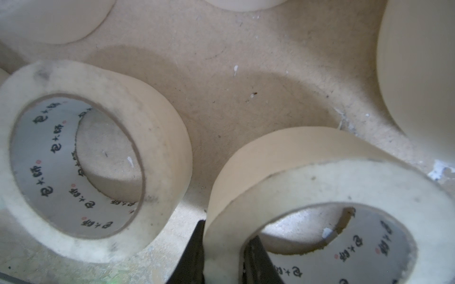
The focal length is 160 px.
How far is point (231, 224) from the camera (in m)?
0.064
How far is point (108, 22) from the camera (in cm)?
11.0
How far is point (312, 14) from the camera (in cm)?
9.8
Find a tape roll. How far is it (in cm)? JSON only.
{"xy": [93, 228], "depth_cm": 10.3}
